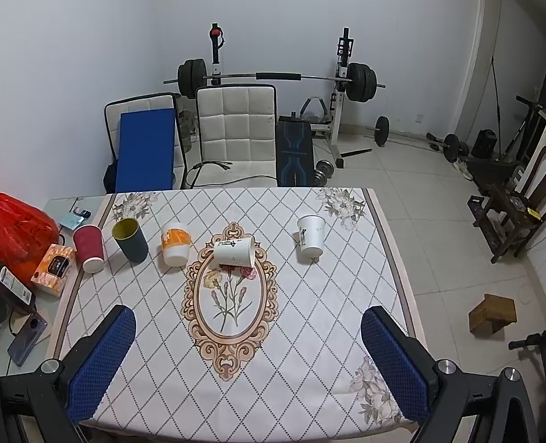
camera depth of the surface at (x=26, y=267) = 20.6 in
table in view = Yes
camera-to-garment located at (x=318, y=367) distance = Not visible
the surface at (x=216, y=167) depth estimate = 56.8 in
